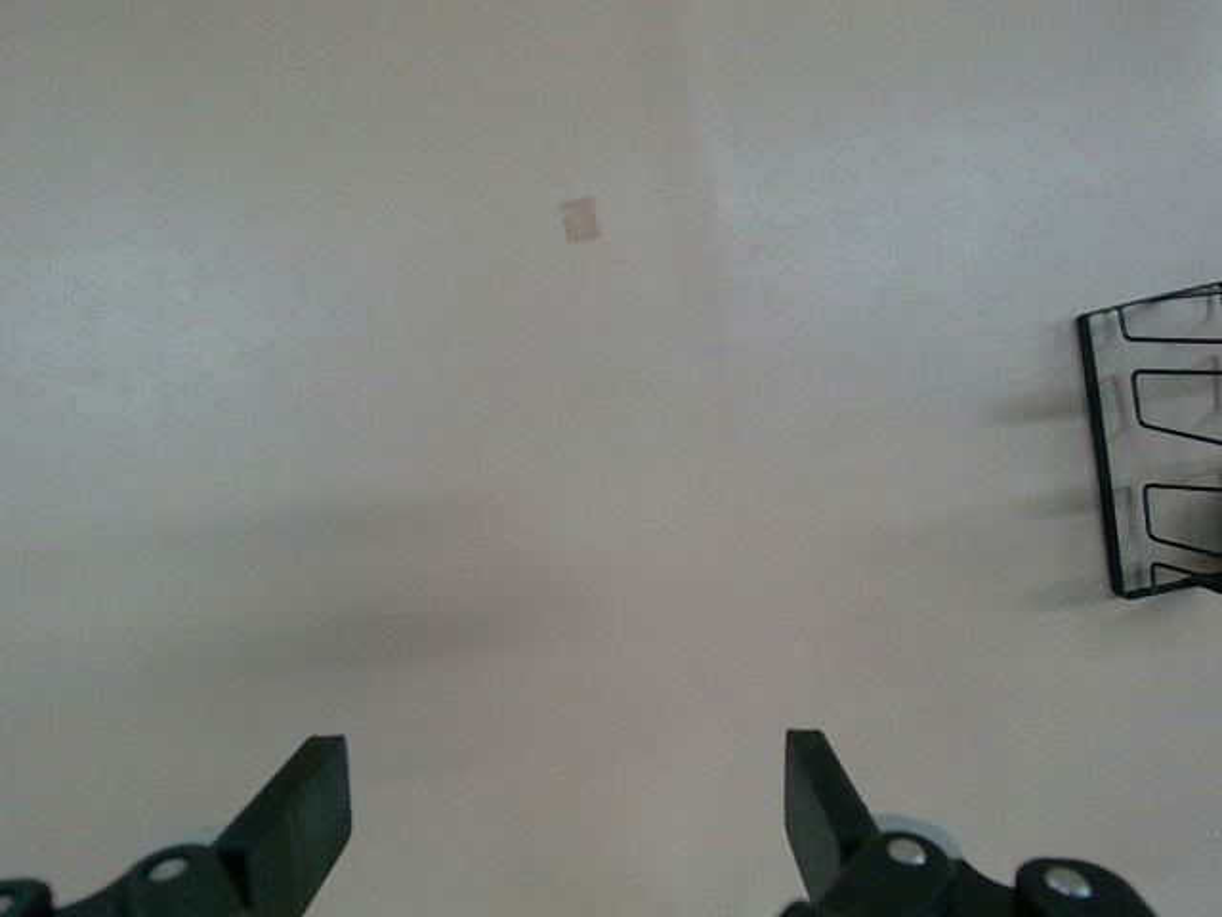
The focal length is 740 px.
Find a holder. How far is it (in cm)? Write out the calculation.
Location: (1148, 459)
Endpoints: (1148, 298), (1148, 597)
Apparent size = 597 − 298 = 299 px
True size ≈ 23.2 cm
Distance = focal length × true size ÷ apparent size = 740 × 23.2 ÷ 299 = 57.4 cm
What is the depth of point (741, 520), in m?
0.574
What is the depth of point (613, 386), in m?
0.556
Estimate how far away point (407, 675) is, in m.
0.592
